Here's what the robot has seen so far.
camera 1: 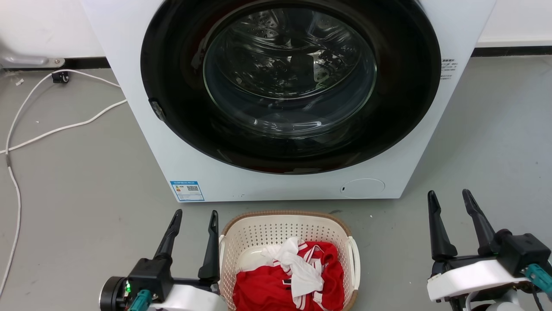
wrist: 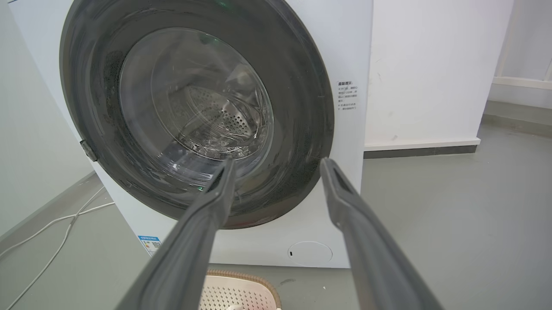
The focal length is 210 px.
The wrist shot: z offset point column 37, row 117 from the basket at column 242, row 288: 528 mm
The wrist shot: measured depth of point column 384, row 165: 988 mm
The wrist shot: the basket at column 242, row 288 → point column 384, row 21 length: 966 mm
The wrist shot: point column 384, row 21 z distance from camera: 764 mm
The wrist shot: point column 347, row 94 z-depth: 347 mm
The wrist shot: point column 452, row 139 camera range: 938 mm
